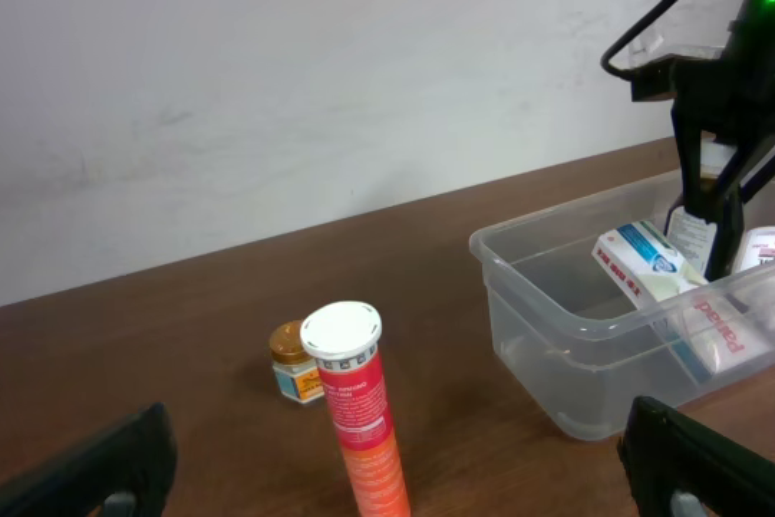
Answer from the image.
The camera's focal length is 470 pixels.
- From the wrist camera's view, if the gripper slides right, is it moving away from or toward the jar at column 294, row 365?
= away from
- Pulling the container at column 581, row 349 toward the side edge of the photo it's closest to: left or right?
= right
